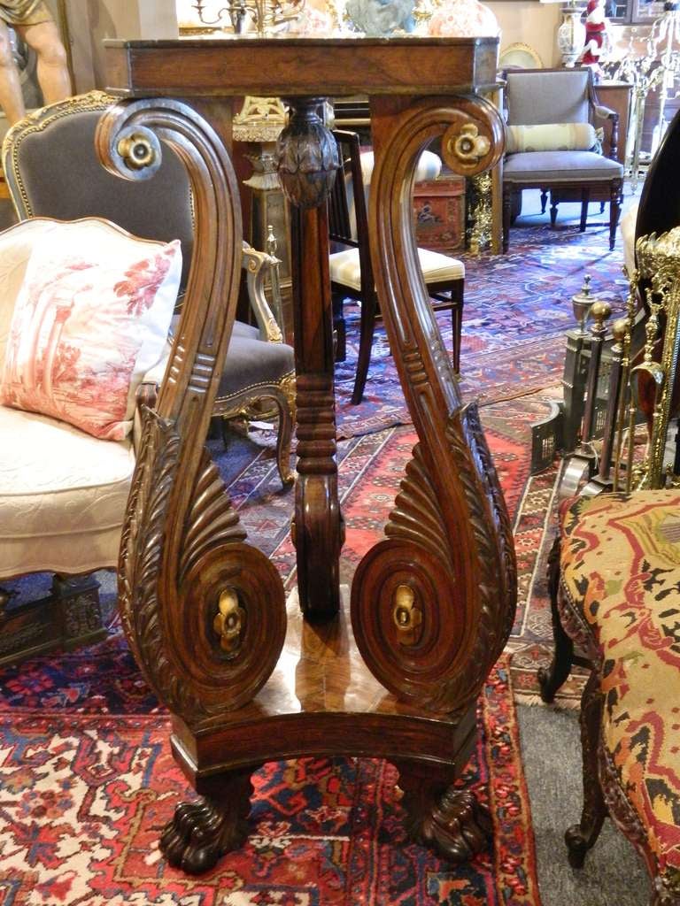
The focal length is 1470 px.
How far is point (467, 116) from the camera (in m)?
1.672
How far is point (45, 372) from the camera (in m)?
2.536
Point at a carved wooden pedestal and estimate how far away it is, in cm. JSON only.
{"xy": [441, 501], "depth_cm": 182.5}
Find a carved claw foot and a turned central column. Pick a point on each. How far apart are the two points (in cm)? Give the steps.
Carved claw foot: at (208, 827), depth: about 202.2 cm
Turned central column: at (312, 354), depth: about 202.5 cm
Offset across the image: about 66.8 cm
Depth offset = 202.5 - 202.2 = 0.3 cm
Straight-line distance = sqrt(offset across the image^2 + depth offset^2) = sqrt(66.8^2 + 0.3^2) = 66.8 cm
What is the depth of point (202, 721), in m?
1.928
